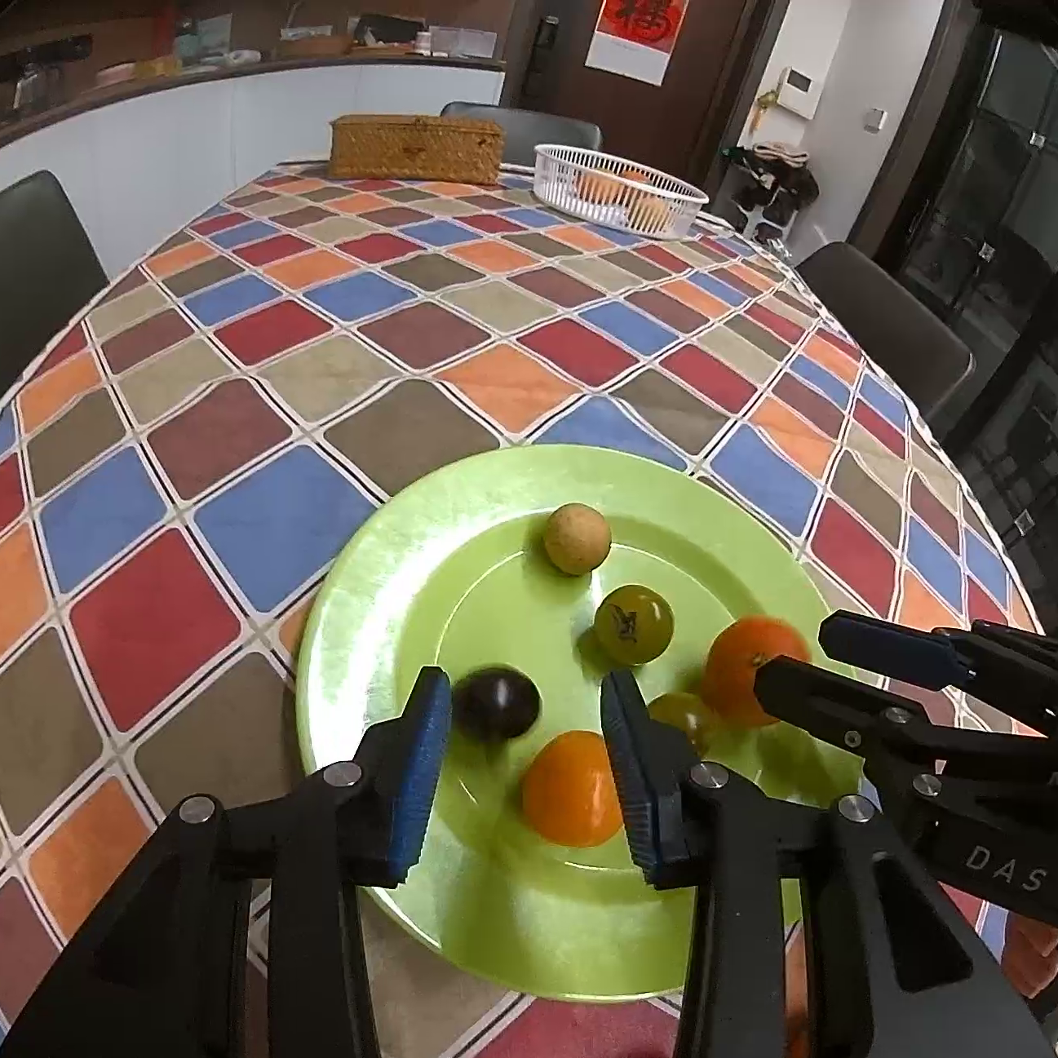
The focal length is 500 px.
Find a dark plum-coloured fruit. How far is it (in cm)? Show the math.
Pixel: (497, 702)
Opposite edges: (480, 668), (508, 742)
Apparent size = √((508 − 480)² + (742 − 668)²) = 79 px
Real size ≈ 2.4 cm
Distance from the camera = focal length × real size / apparent size = 500 × 2.4 / 79 = 15.2 cm
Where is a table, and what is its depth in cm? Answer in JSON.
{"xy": [385, 326], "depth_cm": 29.9}
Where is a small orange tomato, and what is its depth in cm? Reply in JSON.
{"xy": [573, 788], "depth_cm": 12.9}
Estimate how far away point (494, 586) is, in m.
0.192
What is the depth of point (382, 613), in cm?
16.5
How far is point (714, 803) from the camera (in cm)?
7.0
